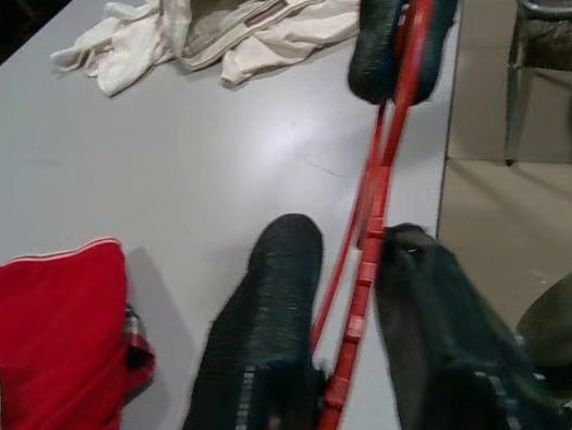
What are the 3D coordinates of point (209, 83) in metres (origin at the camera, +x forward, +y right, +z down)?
(0.480, -0.082, -0.142)

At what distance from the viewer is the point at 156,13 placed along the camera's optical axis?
0.593m

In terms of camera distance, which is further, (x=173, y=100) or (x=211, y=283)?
(x=173, y=100)

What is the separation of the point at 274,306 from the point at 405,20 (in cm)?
9.4

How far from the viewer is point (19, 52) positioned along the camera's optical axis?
662mm

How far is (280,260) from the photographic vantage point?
0.076m

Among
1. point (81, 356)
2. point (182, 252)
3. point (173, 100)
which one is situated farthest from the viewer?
point (173, 100)

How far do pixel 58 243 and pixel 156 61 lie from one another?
26.3 centimetres

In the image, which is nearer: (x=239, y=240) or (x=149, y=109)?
(x=239, y=240)

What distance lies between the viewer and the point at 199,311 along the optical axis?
30.7cm

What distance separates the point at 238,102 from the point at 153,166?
0.106 metres

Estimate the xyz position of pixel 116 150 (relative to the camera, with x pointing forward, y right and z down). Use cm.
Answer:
(44.8, -17.0, -6.5)

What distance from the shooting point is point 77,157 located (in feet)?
1.500

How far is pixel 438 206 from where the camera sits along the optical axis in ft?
1.026

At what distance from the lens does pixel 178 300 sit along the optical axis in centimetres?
31.8

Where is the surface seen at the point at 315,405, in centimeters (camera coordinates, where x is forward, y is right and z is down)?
(6.6, 0.4, 2.8)

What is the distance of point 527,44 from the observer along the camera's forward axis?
0.808m

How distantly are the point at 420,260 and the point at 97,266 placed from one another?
0.283 metres

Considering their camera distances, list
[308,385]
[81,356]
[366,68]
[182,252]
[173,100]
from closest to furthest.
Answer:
[308,385] < [366,68] < [81,356] < [182,252] < [173,100]

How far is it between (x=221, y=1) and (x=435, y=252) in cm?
54.9

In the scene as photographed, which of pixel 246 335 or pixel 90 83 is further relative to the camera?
pixel 90 83

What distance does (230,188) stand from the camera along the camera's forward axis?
0.373 metres

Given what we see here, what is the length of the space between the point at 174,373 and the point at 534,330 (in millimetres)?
460
